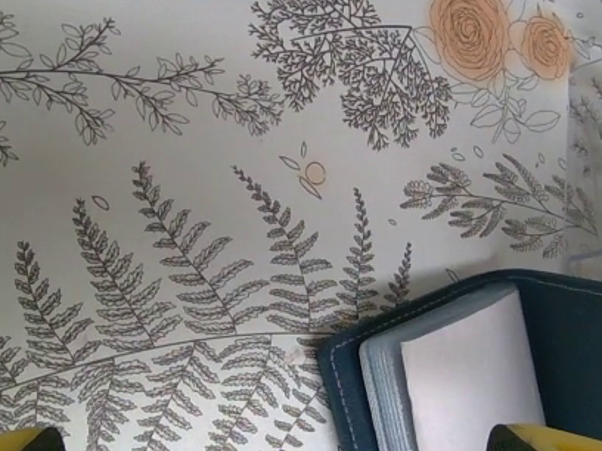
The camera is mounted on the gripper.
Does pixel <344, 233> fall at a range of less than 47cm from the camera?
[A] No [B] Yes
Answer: B
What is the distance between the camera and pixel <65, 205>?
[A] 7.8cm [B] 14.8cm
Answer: B
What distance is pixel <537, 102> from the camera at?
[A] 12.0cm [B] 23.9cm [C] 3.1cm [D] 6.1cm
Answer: B
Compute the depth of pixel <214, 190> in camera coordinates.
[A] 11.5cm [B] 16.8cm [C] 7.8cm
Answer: B
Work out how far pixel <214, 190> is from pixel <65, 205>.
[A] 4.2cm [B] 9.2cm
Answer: A
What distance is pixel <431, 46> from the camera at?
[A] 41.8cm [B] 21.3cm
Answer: B
